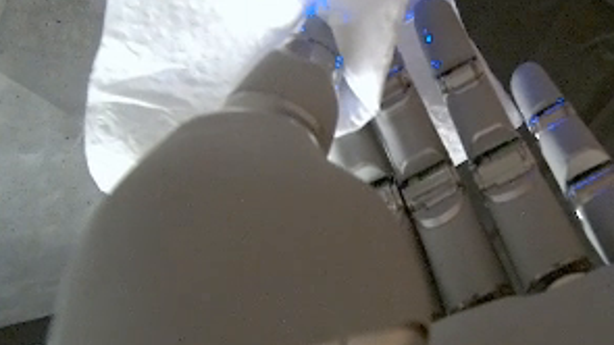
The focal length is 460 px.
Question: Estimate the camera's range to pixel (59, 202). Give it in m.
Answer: approx. 1.302 m

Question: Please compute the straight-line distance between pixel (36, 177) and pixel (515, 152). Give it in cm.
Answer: approx. 128.2 cm

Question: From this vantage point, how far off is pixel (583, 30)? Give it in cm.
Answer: approx. 43.7 cm

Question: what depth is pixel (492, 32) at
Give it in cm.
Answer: approx. 51.0 cm

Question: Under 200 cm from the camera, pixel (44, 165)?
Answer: yes

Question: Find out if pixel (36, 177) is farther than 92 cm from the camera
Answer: yes

